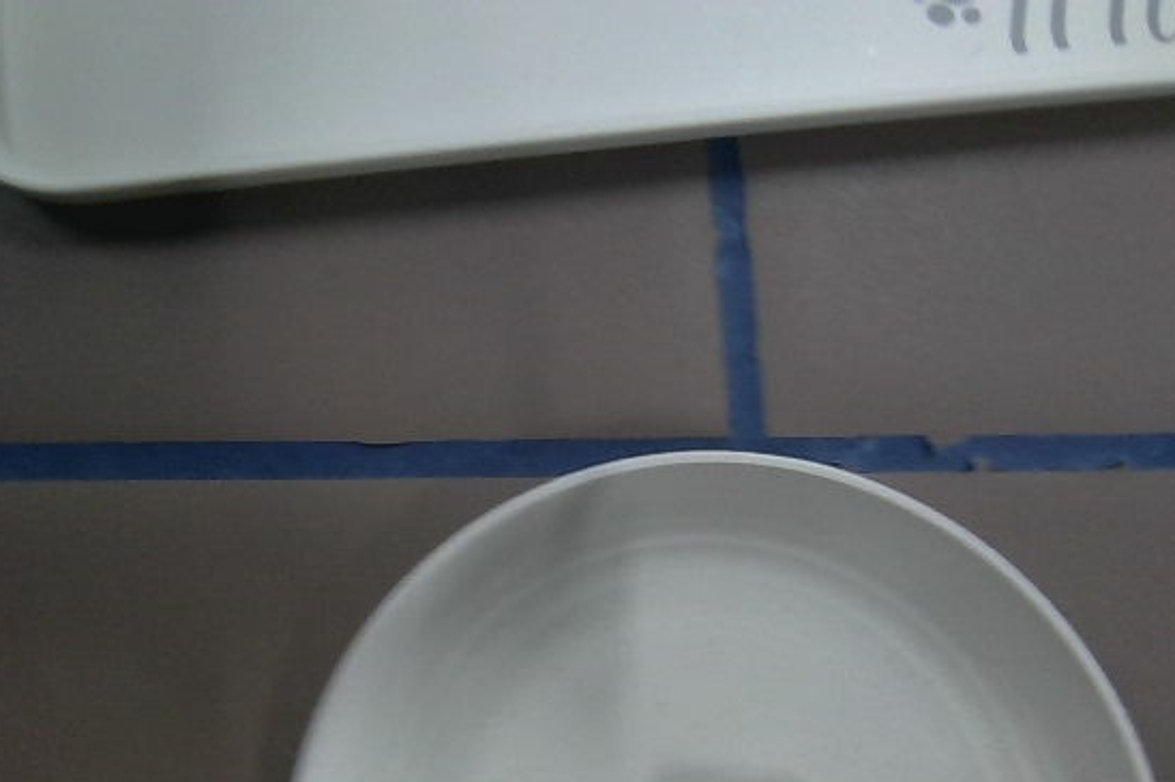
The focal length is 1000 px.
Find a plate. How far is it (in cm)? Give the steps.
Location: (663, 648)
Opposite edges: (305, 740), (1135, 740)
Span in pixels = 1135 - 305 = 830 px
Real span: about 19.9 cm
Depth = focal length * real span / span in pixels = 1000 * 19.9 / 830 = 24.0 cm
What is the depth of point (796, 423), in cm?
26.9
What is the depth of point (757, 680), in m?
0.253
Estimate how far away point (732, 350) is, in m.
0.271
